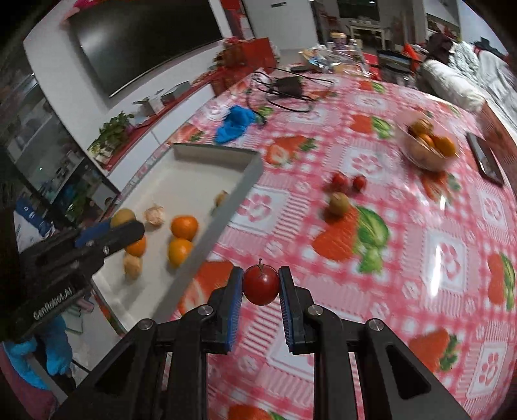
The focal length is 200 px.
Query: Cropping steadily from the right border, which object starts losing pixels first: the small red fruit at (x=359, y=181) or the red cherry tomato at (x=261, y=282)?
Result: The small red fruit.
Query: Starting above the red cherry tomato at (x=261, y=282), does the gripper need to move right in the image to reach the small red fruit at (x=359, y=181)?
Result: Yes.
Query: Which of the small red fruit at (x=359, y=181) or the red cherry tomato at (x=261, y=282) has the larger y coordinate if y increases upward in the image?
Result: The small red fruit.
